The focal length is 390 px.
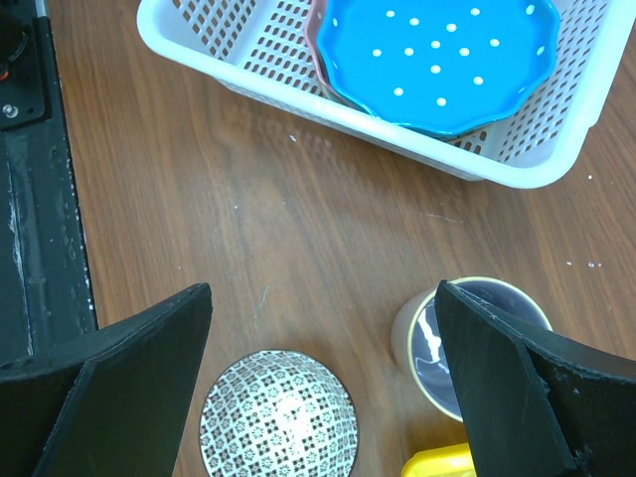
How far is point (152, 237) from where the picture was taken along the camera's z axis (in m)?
0.378

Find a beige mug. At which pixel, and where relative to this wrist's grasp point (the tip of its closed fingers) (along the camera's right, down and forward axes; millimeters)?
[428,357], offset (90, 79, 187)

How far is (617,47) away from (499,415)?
0.297 m

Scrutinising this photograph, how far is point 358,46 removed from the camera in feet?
1.123

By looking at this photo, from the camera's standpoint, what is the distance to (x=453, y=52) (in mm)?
332

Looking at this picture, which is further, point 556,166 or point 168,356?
point 556,166

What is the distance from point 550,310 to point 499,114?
6.85 inches

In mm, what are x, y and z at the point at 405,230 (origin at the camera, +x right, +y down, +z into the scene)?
(74, -13, 361)

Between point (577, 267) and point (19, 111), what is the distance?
572 mm

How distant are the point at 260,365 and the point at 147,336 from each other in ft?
0.624

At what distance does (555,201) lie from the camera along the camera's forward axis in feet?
1.170

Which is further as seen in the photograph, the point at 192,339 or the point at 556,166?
the point at 556,166

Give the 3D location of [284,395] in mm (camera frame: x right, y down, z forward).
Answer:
(-27, 99, 258)

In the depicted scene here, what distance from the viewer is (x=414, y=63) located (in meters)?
0.334

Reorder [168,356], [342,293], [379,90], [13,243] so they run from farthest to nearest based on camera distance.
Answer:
1. [13,243]
2. [342,293]
3. [379,90]
4. [168,356]

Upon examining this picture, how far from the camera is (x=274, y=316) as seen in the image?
35.5 centimetres

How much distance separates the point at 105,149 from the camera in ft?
1.313

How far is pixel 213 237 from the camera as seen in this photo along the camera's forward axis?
1.225 feet
